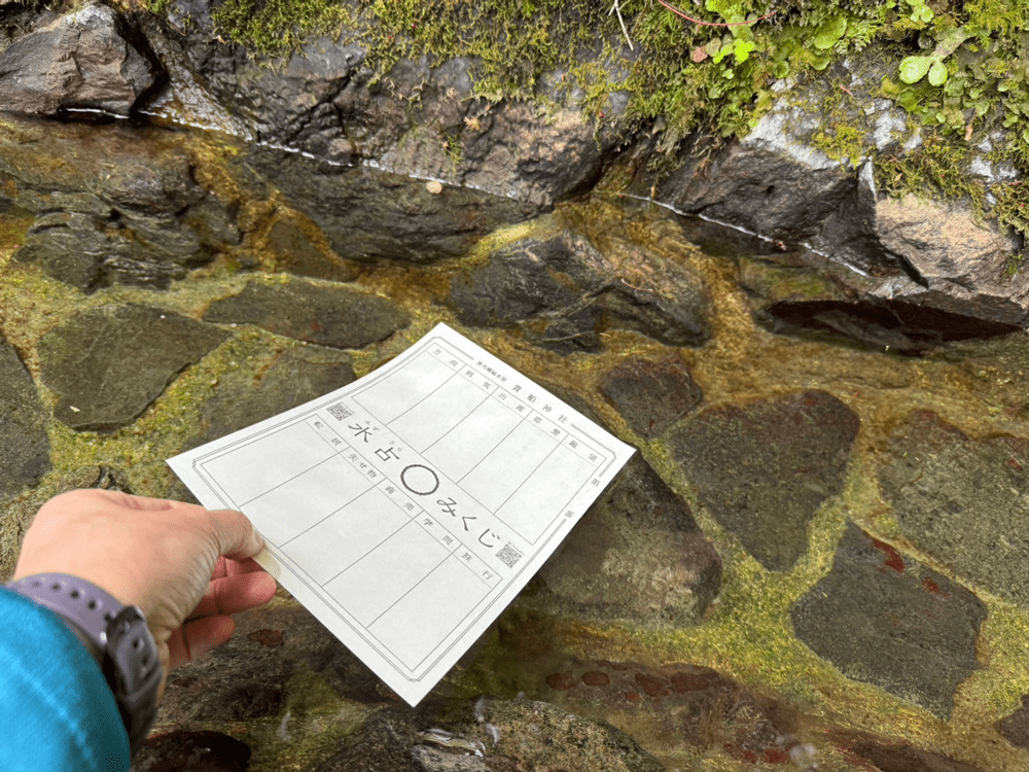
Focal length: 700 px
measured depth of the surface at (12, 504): 63.2 cm.
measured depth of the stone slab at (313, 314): 81.9 cm.
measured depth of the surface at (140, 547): 49.2 cm.
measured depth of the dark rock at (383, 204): 87.1 cm.
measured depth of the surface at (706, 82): 78.4 cm.
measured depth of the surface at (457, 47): 79.5 cm.
